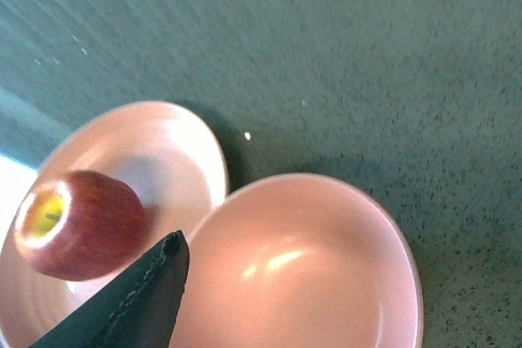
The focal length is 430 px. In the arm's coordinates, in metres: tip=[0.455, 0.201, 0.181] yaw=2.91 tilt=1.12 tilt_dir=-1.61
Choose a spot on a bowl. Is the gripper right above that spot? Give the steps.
Bowl: pixel (404, 258)
Where the gripper would land: (418, 316)
Error right in the image ≈ -0.003 m
Error up in the image ≈ 0.025 m
Image right, in the arm's axes = (cos(yaw), sin(yaw)) = (cos(2.91), sin(2.91)) = (-0.973, 0.230)
Image up, in the arm's axes = (-sin(yaw), cos(yaw)) = (-0.230, -0.973)
Move = error right * image right + error up * image up = -0.003 * (-0.973, 0.230) + 0.025 * (-0.230, -0.973) = (-0.003, -0.025) m
Target = tip + move = (0.455, 0.201) + (-0.003, -0.025) = (0.452, 0.176) m
Length of the move = sqrt((-0.003)^2 + (-0.025)^2) = 0.025 m
Lined up (within 0.02 m)? 0.025 >= 0.02, so no
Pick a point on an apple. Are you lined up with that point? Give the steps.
Apple: pixel (82, 226)
Where the gripper would land: (418, 316)
Error right in the image ≈ -0.198 m
Error up in the image ≈ 0.061 m
Image right, in the arm's axes = (cos(yaw), sin(yaw)) = (cos(2.91), sin(2.91)) = (-0.973, 0.230)
Image up, in the arm's axes = (-sin(yaw), cos(yaw)) = (-0.230, -0.973)
Move = error right * image right + error up * image up = -0.198 * (-0.973, 0.230) + 0.061 * (-0.230, -0.973) = (0.179, -0.105) m
Target = tip + move = (0.455, 0.201) + (0.179, -0.105) = (0.634, 0.096) m
Length of the move = sqrt(0.179^2 + (-0.105)^2) = 0.208 m
Lined up (within 0.02 m)? 0.208 >= 0.02, so no
